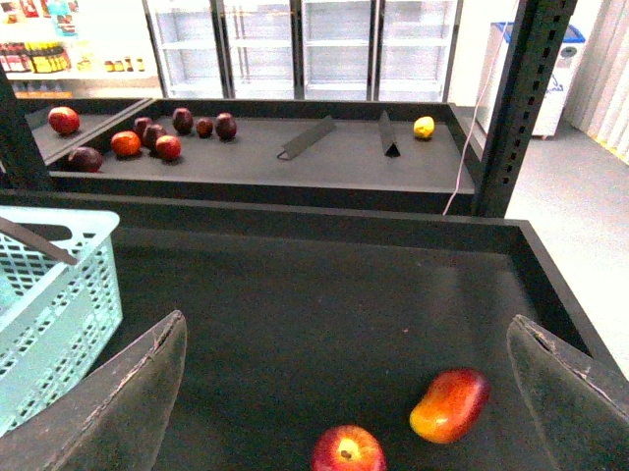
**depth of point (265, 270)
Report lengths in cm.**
75.3 cm

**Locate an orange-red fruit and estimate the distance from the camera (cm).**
(450, 404), 45.4 cm

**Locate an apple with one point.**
(349, 450)

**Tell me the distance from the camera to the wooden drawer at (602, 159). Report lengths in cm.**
not in the image

